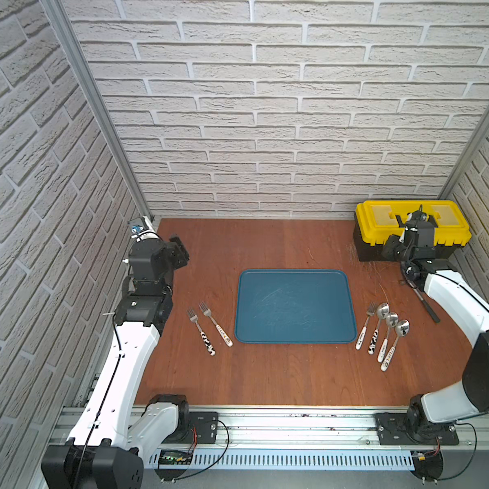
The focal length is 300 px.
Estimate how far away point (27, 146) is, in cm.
64.5
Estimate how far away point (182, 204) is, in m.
1.227
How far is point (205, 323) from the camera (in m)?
0.938
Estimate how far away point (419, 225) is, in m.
0.683
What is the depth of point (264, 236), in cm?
118.0
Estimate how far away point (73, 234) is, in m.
0.801
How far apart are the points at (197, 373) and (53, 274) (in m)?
0.453
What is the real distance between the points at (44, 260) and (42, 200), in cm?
14.1
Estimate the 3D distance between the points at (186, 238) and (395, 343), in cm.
83.5
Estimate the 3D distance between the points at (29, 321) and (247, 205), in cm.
78.4
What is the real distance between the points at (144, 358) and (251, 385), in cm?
42.2
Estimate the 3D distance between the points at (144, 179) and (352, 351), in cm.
95.5
